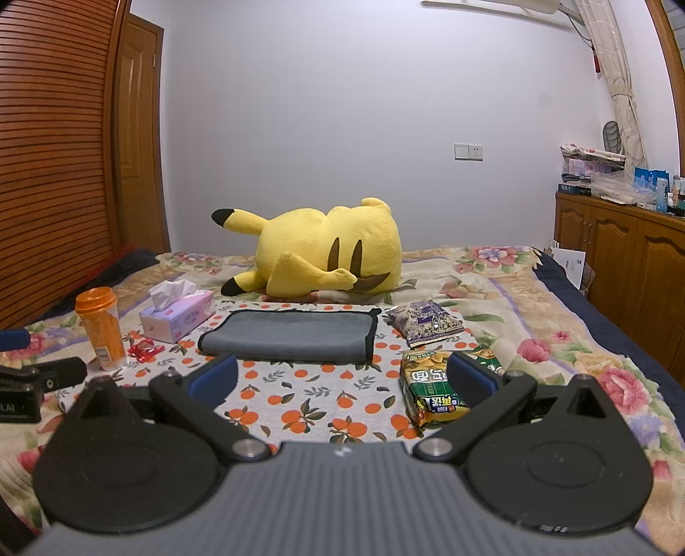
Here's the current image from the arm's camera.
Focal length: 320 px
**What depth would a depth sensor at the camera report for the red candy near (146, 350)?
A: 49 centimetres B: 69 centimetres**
A

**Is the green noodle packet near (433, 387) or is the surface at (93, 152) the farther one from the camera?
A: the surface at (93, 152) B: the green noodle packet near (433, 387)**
A

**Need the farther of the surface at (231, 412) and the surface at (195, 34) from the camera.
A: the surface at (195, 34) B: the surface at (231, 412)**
A

